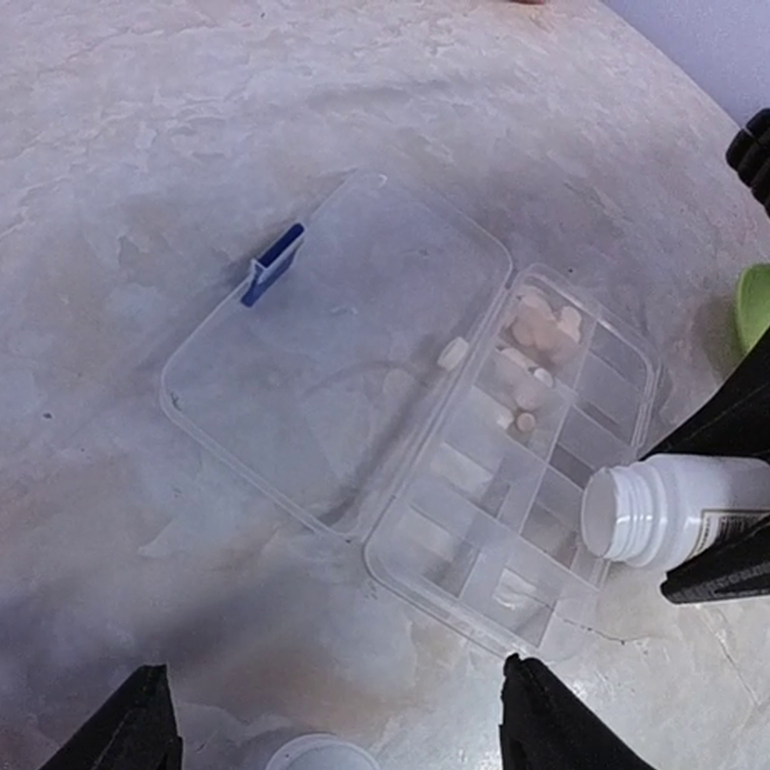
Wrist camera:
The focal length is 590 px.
If the white bottle at [660, 509] were moved halfway toward the white cap at [317, 767], would it then be right of the white cap at [317, 767] in the camera's view?
yes
To put the white bottle at [660, 509] on the opposite side of the white cap at [317, 767] in the camera's view, should it be moved right or left?
left
Suppose the gripper picks items starting from the bottom of the frame and working up. Which of the white bottle at [660, 509] or the white cap at [317, 767] does it pick second?
the white bottle
If you cropped rows off the bottom of the photo one at a time, which of the white cap at [317, 767] or the white bottle at [660, 509] would disappear first?
the white cap
